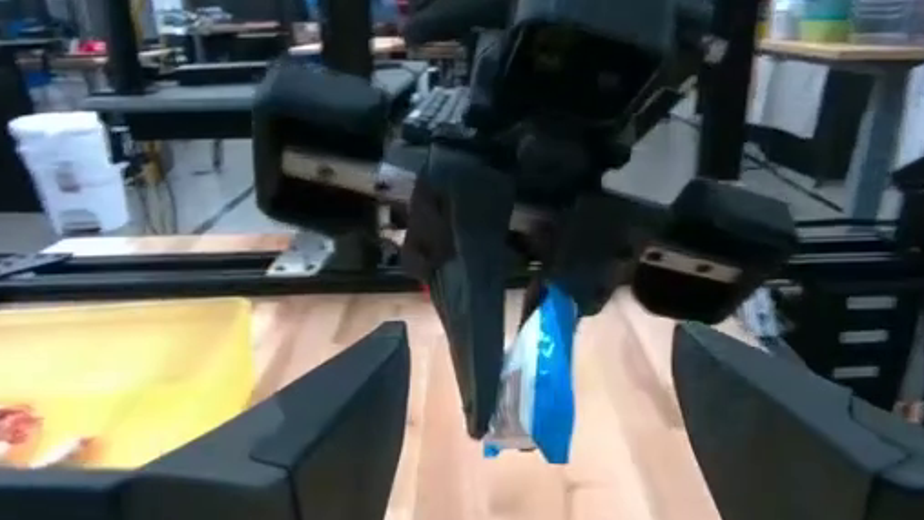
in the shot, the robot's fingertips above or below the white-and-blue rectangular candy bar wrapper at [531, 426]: above
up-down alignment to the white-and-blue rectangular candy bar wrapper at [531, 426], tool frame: down: 4 cm
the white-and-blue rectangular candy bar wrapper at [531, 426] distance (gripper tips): 5 cm
